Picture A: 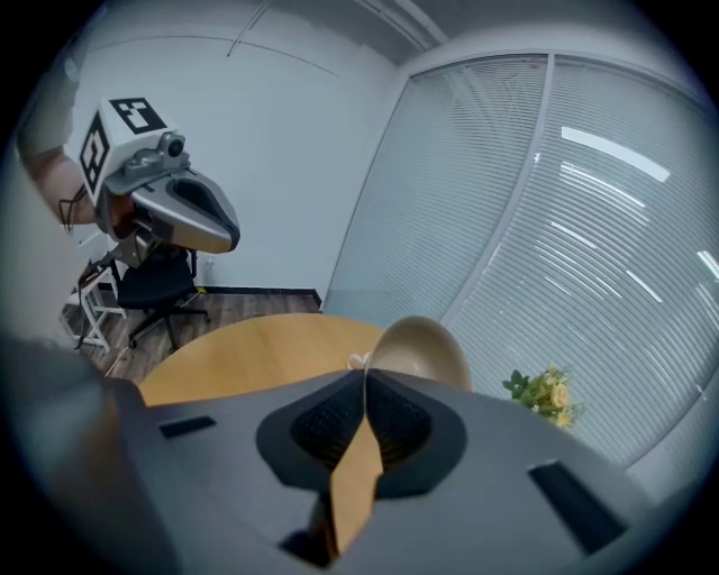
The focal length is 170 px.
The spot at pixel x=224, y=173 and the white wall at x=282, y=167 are 43.8 centimeters apart.
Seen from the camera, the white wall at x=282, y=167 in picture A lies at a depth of 104.6 centimeters.
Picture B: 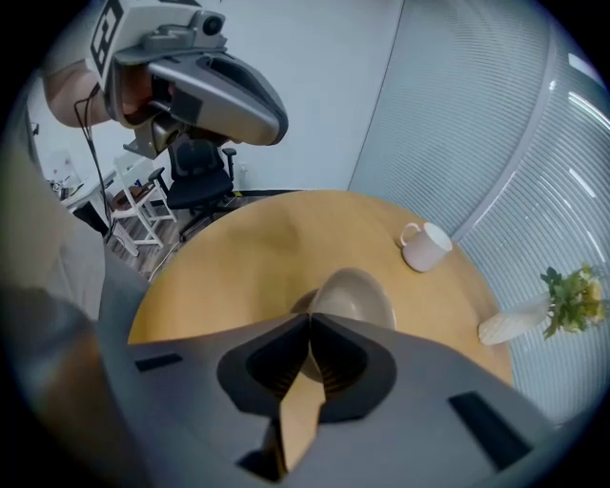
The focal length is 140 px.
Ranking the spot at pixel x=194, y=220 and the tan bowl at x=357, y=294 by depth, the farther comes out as the spot at pixel x=194, y=220.
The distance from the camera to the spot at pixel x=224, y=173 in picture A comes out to 88.0 centimeters.
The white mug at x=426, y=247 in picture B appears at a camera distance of 25.1 centimeters.
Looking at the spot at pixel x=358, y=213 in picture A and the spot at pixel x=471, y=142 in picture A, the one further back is the spot at pixel x=358, y=213 in picture A.
